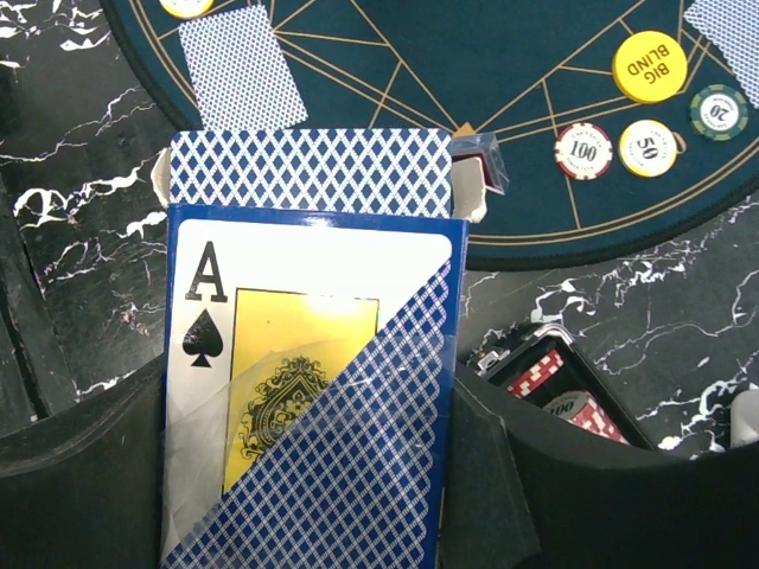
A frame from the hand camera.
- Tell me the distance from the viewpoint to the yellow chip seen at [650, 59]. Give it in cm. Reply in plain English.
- The distance between the lens and the yellow chip seen at [650, 59] is 35.8 cm.
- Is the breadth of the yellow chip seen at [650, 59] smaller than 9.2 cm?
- Yes.
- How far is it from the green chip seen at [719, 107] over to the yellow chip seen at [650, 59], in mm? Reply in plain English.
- From the green chip seen at [719, 107] to the yellow chip seen at [650, 59] it is 59 mm.
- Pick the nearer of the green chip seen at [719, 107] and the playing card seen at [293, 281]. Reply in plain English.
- Between the green chip seen at [719, 107] and the playing card seen at [293, 281], the one that comes first in depth is the playing card.
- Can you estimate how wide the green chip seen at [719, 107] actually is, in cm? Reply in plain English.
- To grasp the green chip seen at [719, 107], the gripper must open about 4.1 cm.
